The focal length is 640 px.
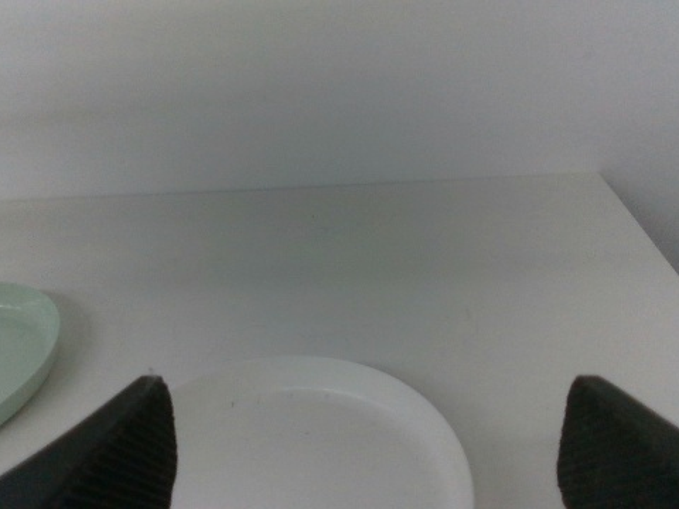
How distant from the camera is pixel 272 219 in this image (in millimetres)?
594

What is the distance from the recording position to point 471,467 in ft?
1.058

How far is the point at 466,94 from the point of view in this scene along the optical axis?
1.971 feet

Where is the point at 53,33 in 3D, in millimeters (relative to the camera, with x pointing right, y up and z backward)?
(-261, 201, -579)

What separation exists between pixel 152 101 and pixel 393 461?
43.2 cm

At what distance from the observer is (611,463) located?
0.100 meters

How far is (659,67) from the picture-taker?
0.585 metres

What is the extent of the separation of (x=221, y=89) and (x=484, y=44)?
244mm

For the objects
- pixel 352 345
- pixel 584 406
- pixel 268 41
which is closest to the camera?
pixel 584 406

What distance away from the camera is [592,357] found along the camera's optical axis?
0.394 meters

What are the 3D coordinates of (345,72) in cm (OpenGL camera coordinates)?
(0.6, 16.8, -59.2)

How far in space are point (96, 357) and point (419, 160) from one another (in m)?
0.360

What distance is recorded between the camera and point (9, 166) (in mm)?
646

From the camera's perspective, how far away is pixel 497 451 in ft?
1.081

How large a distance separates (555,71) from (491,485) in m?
0.413

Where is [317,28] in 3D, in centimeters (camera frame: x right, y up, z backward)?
(-2.0, 20.2, -57.4)

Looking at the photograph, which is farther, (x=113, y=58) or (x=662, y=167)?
(x=662, y=167)

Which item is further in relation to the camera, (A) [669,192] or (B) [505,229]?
(A) [669,192]

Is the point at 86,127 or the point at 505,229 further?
the point at 86,127

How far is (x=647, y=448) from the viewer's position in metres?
0.090

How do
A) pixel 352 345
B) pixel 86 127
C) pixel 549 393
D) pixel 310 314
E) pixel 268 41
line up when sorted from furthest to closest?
pixel 86 127, pixel 268 41, pixel 310 314, pixel 352 345, pixel 549 393

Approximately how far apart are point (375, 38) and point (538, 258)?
9.57 inches

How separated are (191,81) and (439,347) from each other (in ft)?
1.164
